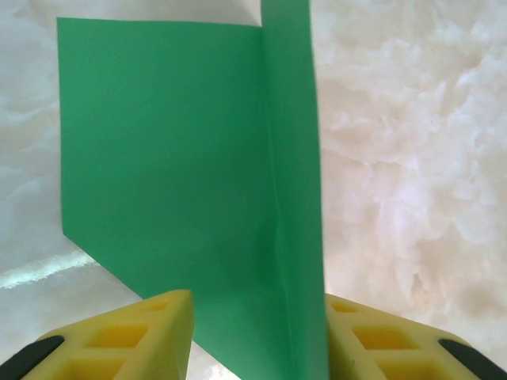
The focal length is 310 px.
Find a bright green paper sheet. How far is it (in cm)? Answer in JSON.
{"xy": [191, 170], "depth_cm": 14.7}
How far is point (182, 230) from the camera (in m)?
0.144
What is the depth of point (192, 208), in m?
0.146
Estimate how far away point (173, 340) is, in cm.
7.3
